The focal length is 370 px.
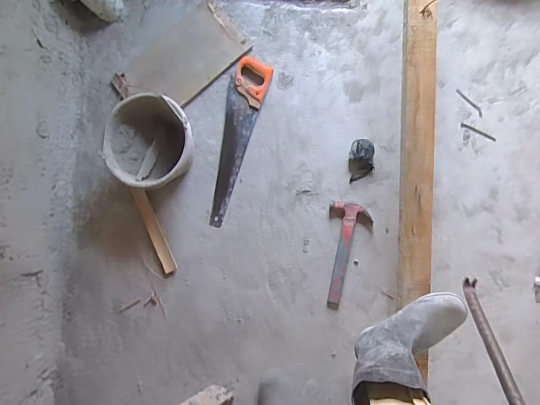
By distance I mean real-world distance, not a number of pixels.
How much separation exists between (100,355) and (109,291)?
18.2 centimetres

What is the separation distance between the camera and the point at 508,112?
3.322 feet

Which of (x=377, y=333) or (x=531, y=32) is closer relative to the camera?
(x=377, y=333)

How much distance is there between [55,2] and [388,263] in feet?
3.76

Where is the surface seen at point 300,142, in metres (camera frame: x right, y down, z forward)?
(0.086, -0.172, 1.073)

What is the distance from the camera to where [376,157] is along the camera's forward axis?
3.434ft

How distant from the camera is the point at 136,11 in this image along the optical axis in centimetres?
112.4

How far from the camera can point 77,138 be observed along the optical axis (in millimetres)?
1113

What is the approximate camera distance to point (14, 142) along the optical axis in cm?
88.8

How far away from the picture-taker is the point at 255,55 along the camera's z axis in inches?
42.53

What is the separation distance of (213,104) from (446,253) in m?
0.77

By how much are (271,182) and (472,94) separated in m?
0.60

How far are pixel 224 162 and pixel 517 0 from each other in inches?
37.61

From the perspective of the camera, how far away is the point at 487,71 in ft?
3.34

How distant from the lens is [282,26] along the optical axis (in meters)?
1.09

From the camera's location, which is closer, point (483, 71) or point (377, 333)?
point (377, 333)

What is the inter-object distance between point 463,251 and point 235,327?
0.65m

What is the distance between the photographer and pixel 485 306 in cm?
98.6

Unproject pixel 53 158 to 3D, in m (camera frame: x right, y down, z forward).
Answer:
(-0.593, -0.120, 1.023)

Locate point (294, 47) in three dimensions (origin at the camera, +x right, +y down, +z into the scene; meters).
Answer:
(0.070, -0.451, 1.086)

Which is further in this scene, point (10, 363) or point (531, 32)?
point (531, 32)
